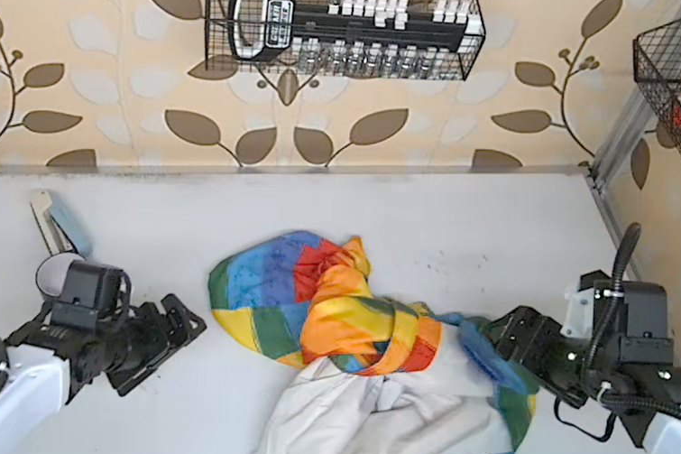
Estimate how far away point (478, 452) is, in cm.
89.8
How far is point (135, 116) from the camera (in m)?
1.171
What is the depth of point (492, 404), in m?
0.913
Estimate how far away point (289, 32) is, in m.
0.865
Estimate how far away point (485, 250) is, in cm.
111.0
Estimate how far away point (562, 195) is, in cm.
121.0
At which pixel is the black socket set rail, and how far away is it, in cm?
(351, 33), 85.0 cm
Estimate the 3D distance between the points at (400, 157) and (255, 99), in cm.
30.4
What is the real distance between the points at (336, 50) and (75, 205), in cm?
55.5
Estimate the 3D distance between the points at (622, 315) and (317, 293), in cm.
44.3
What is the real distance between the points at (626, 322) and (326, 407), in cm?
37.2
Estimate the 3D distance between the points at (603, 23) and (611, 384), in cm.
67.3
